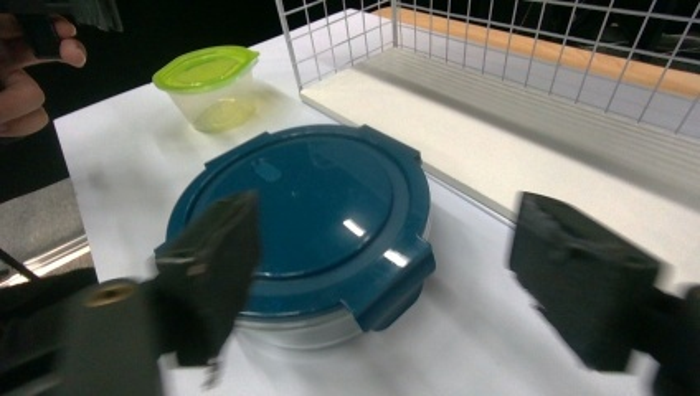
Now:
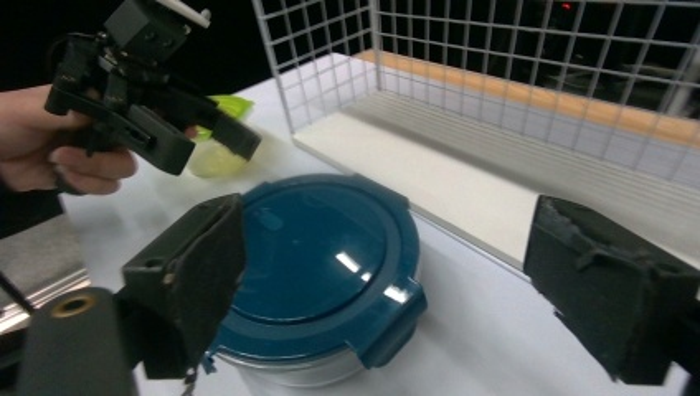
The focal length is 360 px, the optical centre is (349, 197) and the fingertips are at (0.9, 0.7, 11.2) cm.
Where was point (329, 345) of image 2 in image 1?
[325, 304]
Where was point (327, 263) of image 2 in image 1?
[327, 216]
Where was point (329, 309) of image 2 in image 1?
[326, 265]
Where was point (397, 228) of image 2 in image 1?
[405, 183]
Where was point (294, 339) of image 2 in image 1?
[288, 295]
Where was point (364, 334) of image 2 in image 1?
[362, 294]
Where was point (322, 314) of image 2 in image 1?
[319, 270]
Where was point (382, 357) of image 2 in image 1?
[381, 320]
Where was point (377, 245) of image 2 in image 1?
[383, 200]
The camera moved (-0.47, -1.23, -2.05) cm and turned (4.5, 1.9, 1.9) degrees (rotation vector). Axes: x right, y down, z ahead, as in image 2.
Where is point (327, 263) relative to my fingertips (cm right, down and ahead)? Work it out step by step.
Match in image 1: (327, 216)
Lens distortion: small
With the camera's turn undone = (327, 216) rotated by (-4.5, -1.9, -1.9) degrees = (316, 246)
Parallax in y = 246 − 263 = -17 px
Pixels from centre = 246 − 197 = 49 px
Depth = (focal length × move down − pixels from centre × move ahead) / parallax = (360 × (-1.23) − 49 × (-2.05)) / (-17) = (-442.8 − (-100.45)) / (-17) = -342.35 / (-17) = 20.1 cm
Right of the camera = (x − centre x) × depth / focal length = (327 − 349) × 20.1 / 360 = -1.2 cm
Down from the camera = (y − centre y) × depth / focal length = (263 − 197) × 20.1 / 360 = 3.7 cm
Offset = (right, down, depth) − fingertips = (-1.2, 3.7, 20.1) − (0.9, 0.7, 11.2) = (-2.1, 3.0, 8.9) cm
Between the fingers? no
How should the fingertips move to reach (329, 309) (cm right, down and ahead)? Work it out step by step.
Match in image 1: (326, 265)
Lens distortion: small
With the camera's turn undone = (326, 265) rotated by (-4.5, -1.9, -1.9) degrees = (316, 296)
Parallax in x = 316 − 329 = -13 px
Pixels from centre = 316 − 349 = -33 px
Depth = (focal length × move right − pixels from centre × move ahead) / parallax = (360 × (-0.47) − (-33) × (-2.05)) / (-13) = (-169.2 − 67.65) / (-13) = -236.85 / (-13) = 18.2 cm
Right of the camera = (x − centre x) × depth / focal length = (329 − 349) × 18.2 / 360 = -1.0 cm
Down from the camera = (y − centre y) × depth / focal length = (309 − 197) × 18.2 / 360 = 5.7 cm
Offset = (right, down, depth) − fingertips = (-1.0, 5.7, 18.2) − (0.9, 0.7, 11.2) = (-1.9, 5.0, 7.0) cm
Between the fingers? no
